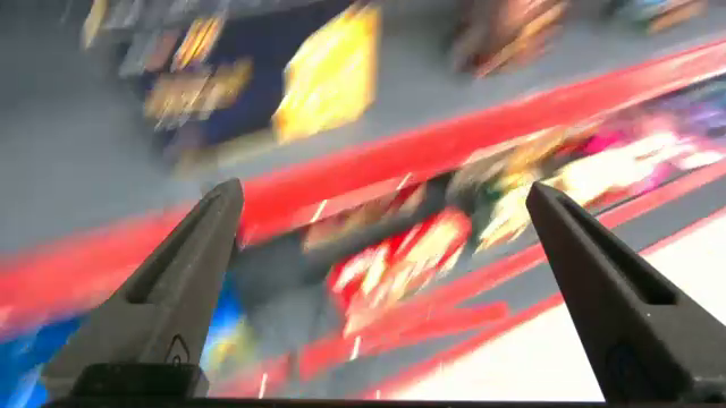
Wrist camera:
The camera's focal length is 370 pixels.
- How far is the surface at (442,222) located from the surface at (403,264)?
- 0.115 metres.
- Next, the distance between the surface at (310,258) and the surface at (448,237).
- 0.259 metres.
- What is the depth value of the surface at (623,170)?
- 0.734 metres.
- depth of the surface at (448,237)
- 0.643 metres.
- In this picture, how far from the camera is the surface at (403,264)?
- 0.603 metres.
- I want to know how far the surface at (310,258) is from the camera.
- 0.707 metres.
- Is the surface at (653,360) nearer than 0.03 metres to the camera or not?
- Nope.
